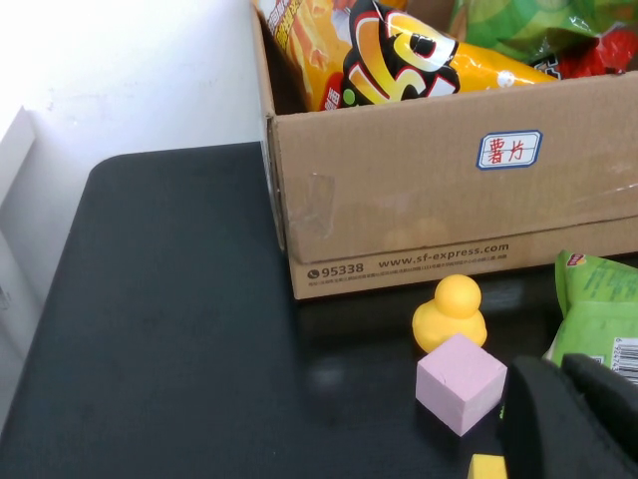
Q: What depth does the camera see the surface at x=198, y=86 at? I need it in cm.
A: 57.6 cm
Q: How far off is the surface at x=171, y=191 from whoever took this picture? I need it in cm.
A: 56.6 cm
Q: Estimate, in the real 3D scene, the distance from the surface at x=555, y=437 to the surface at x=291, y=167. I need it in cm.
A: 29.1 cm
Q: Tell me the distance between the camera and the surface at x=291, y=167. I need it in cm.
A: 35.9 cm
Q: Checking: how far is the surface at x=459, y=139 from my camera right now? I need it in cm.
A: 36.0 cm
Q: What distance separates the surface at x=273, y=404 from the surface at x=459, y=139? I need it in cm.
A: 19.9 cm
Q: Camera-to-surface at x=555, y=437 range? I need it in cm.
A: 8.2 cm
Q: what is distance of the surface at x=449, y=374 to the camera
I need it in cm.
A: 35.3 cm
